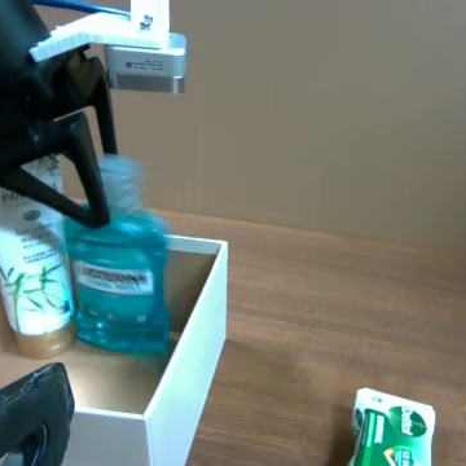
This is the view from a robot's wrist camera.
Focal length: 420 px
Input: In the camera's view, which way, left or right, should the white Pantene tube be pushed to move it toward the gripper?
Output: right
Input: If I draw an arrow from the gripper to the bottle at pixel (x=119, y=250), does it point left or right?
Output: left
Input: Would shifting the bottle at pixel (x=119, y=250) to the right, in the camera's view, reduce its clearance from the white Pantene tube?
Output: no
